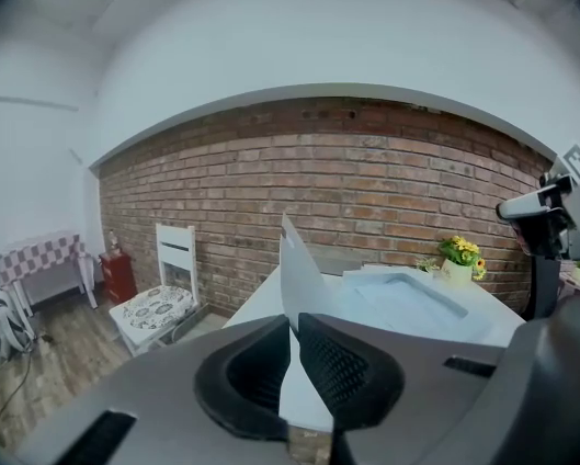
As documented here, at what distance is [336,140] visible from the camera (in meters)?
0.611

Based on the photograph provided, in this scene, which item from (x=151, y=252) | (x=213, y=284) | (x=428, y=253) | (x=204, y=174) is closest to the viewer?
(x=428, y=253)

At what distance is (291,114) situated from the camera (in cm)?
63.5

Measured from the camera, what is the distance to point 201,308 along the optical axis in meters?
0.867

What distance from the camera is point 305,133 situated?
63.6cm

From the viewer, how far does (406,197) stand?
22.66 inches

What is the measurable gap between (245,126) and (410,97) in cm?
70.9

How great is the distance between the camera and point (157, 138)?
858mm

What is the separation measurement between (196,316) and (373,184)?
3.660ft

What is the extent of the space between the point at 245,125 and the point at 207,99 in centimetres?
20.9

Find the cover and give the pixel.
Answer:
[287,267]

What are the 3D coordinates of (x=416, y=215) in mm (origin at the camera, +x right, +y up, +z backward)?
(515, 71, -575)

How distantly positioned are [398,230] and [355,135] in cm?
42.9

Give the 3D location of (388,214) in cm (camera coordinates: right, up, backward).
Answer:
(39.9, 7.4, -60.7)

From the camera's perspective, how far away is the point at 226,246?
2.740 ft

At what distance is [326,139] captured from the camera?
62.1 centimetres

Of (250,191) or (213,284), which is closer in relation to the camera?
(250,191)

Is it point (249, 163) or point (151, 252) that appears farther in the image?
point (151, 252)
